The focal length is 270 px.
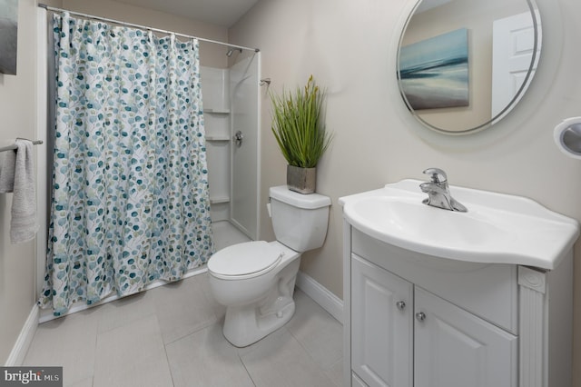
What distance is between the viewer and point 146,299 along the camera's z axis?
1.91 meters

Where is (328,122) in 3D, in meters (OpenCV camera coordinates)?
(0.24, -0.45, 1.68)

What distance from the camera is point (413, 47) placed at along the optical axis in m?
1.18

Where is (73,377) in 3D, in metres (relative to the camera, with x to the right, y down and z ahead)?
(-1.03, 0.87, 1.27)

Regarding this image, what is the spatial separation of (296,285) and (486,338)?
1501 millimetres

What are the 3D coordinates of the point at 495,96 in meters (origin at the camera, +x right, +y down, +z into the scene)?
(0.74, -0.35, 0.96)

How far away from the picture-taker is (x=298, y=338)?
1557mm

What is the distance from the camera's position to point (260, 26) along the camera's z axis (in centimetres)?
237

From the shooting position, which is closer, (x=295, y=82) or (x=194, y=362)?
(x=194, y=362)

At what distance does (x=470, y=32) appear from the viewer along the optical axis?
101 centimetres

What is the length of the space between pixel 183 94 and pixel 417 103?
166 centimetres

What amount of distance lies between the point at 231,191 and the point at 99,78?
5.78 feet

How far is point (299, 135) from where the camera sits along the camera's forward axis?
1.69 m

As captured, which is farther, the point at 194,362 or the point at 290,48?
the point at 290,48

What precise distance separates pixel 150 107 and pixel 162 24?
1395 millimetres

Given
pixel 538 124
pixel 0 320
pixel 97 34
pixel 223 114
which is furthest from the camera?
pixel 223 114

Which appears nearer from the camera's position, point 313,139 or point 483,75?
point 483,75

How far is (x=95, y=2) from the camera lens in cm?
237

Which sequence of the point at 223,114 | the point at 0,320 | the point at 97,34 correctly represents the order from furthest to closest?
the point at 223,114 → the point at 97,34 → the point at 0,320

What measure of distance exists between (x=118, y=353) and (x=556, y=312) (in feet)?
6.05

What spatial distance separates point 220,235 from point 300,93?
74.2 inches

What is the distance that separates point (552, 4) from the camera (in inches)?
32.8

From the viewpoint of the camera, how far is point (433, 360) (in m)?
0.82
